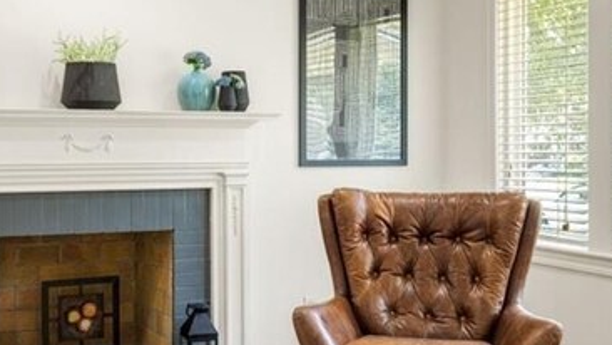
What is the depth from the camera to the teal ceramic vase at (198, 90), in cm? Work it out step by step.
Opposite edges: (195, 69), (195, 111)
Real size across the view ≈ 20.8 cm
Size in the image = 111 - 69 = 42 px
Focal length ≈ 800 px
Depth = focal length * real size / size in the image = 800 * 20.8 / 42 = 396.2 cm
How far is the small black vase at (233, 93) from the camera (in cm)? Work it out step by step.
Opposite edges: (234, 70), (234, 111)
Real size across the view ≈ 20.8 cm
Size in the image = 111 - 70 = 41 px
Depth = focal length * real size / size in the image = 800 * 20.8 / 41 = 405.9 cm
